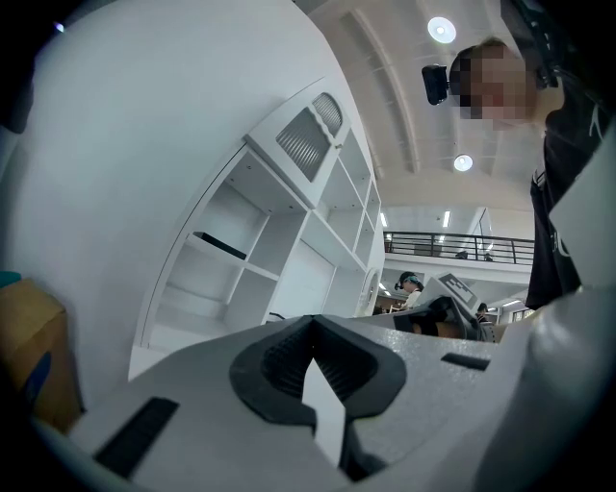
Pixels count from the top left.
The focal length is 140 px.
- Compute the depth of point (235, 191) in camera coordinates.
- About 52.2 cm
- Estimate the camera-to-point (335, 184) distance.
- About 77.9 cm
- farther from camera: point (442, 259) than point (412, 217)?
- No
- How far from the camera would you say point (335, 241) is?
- About 69.1 cm
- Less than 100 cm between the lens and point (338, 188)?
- Yes
